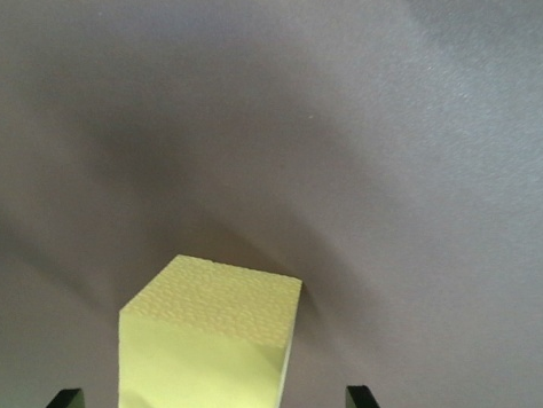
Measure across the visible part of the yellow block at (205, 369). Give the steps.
Physical size ≈ 5.9 cm
Opposite edges: (119, 352), (282, 385)
Size in pixels = sqrt((282 - 119)^2 + (385 - 352)^2) = 166 px
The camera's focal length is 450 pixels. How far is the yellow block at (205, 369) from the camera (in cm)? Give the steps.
Distance from the camera = focal length * physical size / size in pixels = 450 * 5.9 / 166 = 16.0 cm
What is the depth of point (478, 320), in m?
0.185
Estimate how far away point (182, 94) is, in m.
0.186
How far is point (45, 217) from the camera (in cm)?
21.6
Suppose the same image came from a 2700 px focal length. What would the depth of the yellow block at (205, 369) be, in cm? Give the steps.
Distance from the camera = focal length * physical size / size in pixels = 2700 * 5.9 / 166 = 96.0 cm
